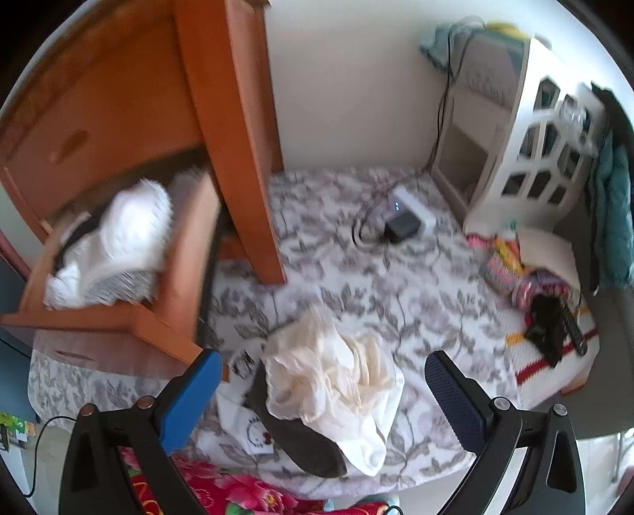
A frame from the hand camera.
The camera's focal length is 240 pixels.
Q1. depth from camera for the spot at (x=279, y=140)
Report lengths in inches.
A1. Relative to the camera, the spot at (x=279, y=140) sits at a depth of 21.6 inches.

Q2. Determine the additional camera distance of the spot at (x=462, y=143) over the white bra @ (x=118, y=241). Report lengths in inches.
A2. Compared with the white bra @ (x=118, y=241), the spot at (x=462, y=143) is farther from the lens by 13.7 inches.

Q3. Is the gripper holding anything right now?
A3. No, its jaws are open and nothing is held between them.

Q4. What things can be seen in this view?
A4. Open wooden drawer with clothing, crumpled cream cloth, dark cloth, floral sheet, white rack, cables, black adapter, colourful fabric, gripper jaws.

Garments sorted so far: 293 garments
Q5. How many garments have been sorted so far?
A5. So far, 293 garments have been sorted.

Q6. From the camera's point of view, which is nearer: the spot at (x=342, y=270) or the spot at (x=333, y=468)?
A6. Comparing the spot at (x=342, y=270) with the spot at (x=333, y=468), the nearer to the camera is the spot at (x=333, y=468).

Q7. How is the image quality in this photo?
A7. The scene is fairly well lit but somewhat soft, with dark corners and wide-angle distortion.

